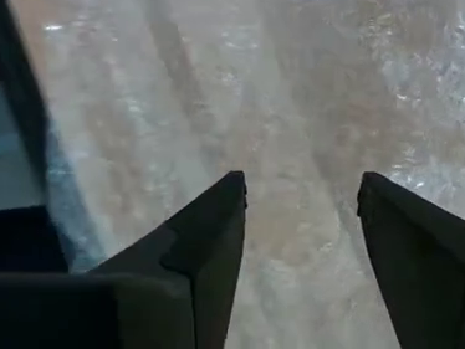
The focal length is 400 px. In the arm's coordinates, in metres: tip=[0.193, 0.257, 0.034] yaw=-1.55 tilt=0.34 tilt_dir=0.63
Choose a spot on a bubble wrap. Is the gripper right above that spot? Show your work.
Bubble wrap: at (308, 42)
Going straight down, the gripper lands at: (329, 164)
Offset right in the image: about -0.009 m
Offset up in the image: about 0.047 m
Image right, in the arm's axes = (cos(yaw), sin(yaw)) = (cos(-1.55), sin(-1.55)) = (0.021, -1.000)
Image up, in the arm's axes = (-sin(yaw), cos(yaw)) = (1.000, 0.021)
Move = offset right * image right + offset up * image up = -0.009 * (0.021, -1.000) + 0.047 * (1.000, 0.021) = (0.047, 0.010) m
Target = tip + move = (0.193, 0.257) + (0.047, 0.010) = (0.240, 0.267) m
Distance to move = sqrt(0.047^2 + 0.010^2) = 0.048 m
Lined up (within 0.02 m)? 0.048 >= 0.02, so no
